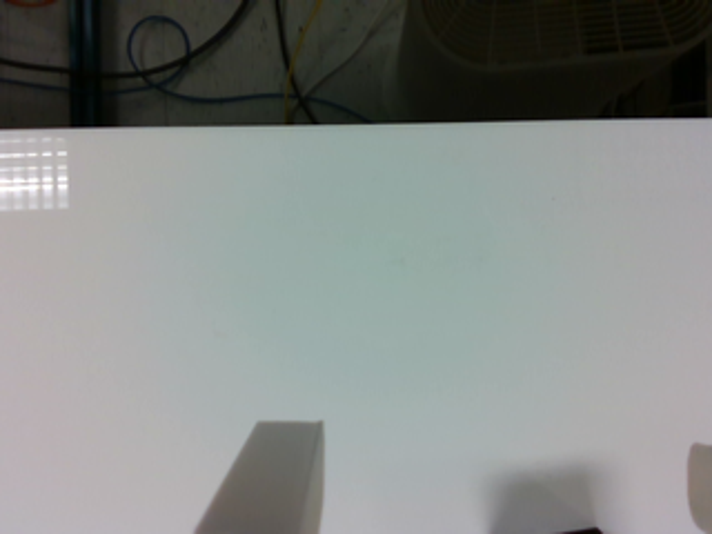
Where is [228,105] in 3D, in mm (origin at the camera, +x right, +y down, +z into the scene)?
(-244, -303, 1294)

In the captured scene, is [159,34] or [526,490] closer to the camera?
[526,490]

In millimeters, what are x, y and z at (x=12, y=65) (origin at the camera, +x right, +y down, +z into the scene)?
(-641, -372, 1279)

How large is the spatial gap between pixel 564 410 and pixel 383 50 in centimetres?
104.8

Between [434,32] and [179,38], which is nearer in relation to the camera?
[434,32]

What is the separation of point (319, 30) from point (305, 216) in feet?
3.344

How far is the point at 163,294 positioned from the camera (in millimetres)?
361

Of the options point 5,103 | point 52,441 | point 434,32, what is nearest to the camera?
point 52,441

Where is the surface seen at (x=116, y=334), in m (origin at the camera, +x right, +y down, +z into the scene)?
(-0.126, 0.036, 0.359)

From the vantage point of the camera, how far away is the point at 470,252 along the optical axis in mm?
374

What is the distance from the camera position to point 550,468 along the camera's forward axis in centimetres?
37.5

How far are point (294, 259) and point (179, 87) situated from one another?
1.033m

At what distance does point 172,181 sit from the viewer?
0.369m

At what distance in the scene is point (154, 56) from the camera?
1292 mm

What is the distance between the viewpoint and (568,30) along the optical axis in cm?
92.7

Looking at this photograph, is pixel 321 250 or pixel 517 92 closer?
pixel 321 250

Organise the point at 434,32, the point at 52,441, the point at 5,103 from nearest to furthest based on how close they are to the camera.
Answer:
1. the point at 52,441
2. the point at 434,32
3. the point at 5,103

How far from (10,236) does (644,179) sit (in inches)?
13.66

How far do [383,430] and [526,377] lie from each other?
0.084 metres

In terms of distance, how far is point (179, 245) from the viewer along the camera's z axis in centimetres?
36.3

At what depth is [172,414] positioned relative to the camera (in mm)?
360

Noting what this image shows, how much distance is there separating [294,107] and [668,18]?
65.2cm

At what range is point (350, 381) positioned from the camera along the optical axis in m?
0.370
